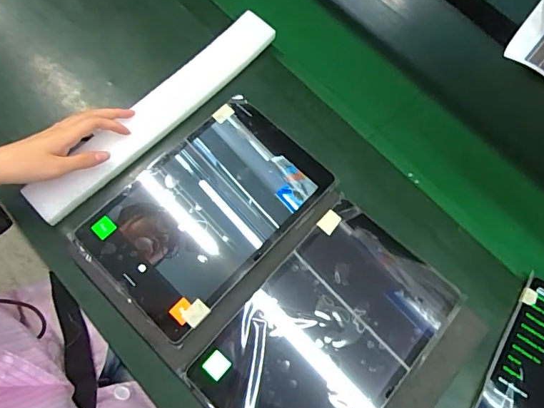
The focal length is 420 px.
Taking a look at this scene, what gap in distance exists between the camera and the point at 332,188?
50.2cm

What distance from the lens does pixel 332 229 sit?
18.98 inches

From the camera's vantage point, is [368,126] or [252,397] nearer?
[252,397]

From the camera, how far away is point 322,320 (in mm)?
442

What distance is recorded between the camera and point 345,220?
48.7 centimetres

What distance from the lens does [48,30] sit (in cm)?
55.7

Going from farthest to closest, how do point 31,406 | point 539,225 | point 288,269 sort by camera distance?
1. point 539,225
2. point 288,269
3. point 31,406

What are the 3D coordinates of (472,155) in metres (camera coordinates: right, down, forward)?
(0.277, -0.066, 0.577)

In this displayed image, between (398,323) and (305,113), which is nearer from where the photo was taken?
(398,323)

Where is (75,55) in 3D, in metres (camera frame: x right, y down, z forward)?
(-0.260, -0.197, 0.550)

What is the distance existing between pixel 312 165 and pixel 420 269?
172 mm

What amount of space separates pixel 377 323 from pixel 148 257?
253 mm

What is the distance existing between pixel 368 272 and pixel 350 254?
0.091 feet

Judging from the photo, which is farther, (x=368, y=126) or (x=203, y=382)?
(x=368, y=126)

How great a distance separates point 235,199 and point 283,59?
236 mm

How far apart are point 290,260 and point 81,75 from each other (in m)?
0.361

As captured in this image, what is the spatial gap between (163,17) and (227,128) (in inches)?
8.42

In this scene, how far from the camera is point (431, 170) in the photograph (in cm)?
56.1

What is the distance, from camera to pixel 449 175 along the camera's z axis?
561 millimetres

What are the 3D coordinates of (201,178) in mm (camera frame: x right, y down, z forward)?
(-82, -30, 487)

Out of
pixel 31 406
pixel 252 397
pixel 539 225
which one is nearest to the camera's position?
pixel 31 406

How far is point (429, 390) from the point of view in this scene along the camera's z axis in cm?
44.3

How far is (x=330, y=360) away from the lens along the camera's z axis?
1.417ft
